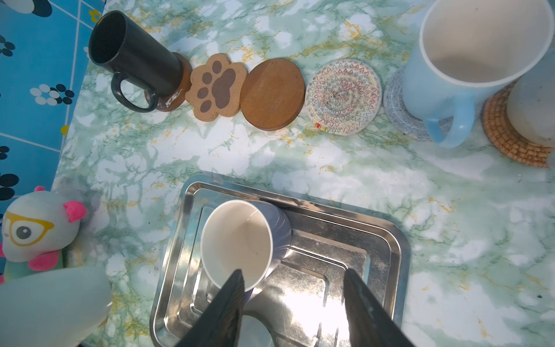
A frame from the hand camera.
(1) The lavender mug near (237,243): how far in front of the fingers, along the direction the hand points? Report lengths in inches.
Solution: 5.2 in along the approach axis.
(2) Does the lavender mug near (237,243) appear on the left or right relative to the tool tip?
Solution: Left.
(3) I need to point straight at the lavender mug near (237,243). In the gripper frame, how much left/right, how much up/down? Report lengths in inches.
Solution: It's 2.8 in to the left and 4.5 in down in the gripper's frame.
